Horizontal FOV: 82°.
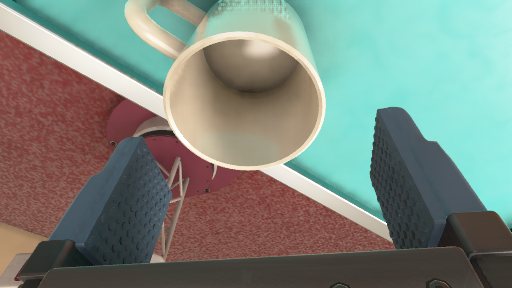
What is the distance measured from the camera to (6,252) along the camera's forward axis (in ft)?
5.270

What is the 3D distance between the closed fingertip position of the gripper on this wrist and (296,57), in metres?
0.050

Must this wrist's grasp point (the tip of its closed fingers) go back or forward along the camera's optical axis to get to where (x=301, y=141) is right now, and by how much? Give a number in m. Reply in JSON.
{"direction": "forward", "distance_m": 0.047}

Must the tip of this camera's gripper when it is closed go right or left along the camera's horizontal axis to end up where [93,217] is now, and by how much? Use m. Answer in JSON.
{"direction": "left", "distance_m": 0.053}

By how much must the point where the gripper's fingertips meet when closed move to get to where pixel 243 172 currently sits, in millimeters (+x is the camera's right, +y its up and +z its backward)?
(-59, -123, -1212)

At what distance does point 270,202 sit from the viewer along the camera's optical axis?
4.817ft

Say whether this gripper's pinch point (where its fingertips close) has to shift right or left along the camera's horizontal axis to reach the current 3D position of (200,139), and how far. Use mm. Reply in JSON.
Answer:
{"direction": "left", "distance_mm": 37}

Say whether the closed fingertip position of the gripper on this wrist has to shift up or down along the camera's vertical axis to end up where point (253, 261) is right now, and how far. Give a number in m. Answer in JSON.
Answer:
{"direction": "down", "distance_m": 0.020}

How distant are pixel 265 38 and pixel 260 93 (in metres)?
0.119

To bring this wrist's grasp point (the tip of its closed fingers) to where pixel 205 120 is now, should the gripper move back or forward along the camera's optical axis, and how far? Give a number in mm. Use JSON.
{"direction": "forward", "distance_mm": 72}

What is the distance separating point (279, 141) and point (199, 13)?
0.101 m

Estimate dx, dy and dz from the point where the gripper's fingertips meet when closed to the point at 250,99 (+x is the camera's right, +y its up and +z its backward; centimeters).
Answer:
(-0.7, 4.3, -11.6)

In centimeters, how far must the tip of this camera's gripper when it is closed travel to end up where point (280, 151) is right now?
5.9

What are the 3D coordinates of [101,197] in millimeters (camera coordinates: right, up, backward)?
(-52, -18, -100)

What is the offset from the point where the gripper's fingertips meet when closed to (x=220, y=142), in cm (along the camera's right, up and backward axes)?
(-2.6, 0.7, -6.8)

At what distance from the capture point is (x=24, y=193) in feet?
4.937

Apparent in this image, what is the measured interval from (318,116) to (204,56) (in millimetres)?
119

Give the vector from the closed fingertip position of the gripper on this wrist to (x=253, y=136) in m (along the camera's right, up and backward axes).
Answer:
(-0.004, 0.011, -0.079)

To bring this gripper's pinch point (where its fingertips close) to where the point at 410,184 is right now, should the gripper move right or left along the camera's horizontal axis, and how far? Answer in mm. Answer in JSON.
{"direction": "right", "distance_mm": 43}

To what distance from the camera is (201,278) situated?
64 mm
